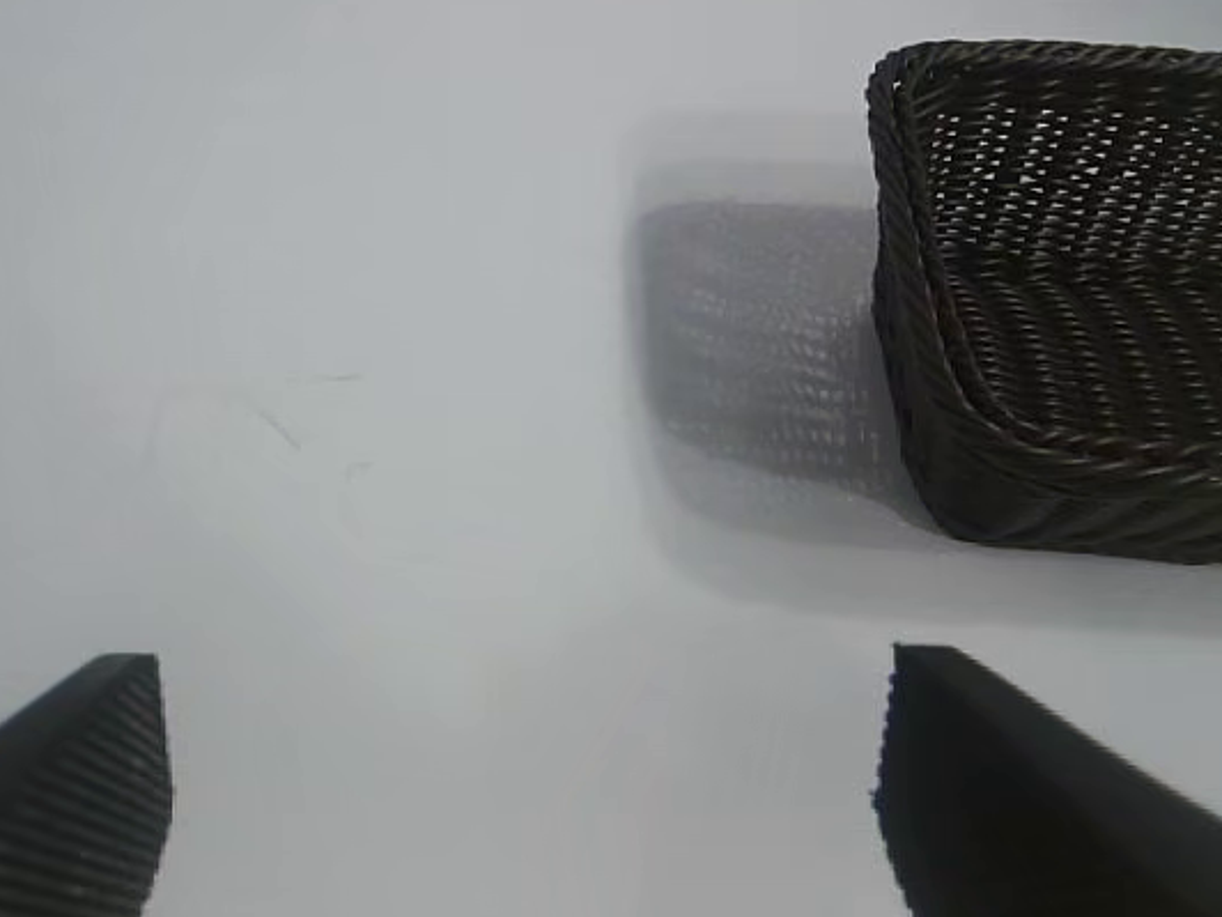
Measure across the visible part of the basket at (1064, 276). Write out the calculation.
Physical size ≈ 19.1 cm
Edges: (1062, 44), (1062, 548)
Size in the image = 548 − 44 = 504 px
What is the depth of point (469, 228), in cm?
52.2
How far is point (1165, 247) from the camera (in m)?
0.504
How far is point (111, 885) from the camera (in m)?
0.101
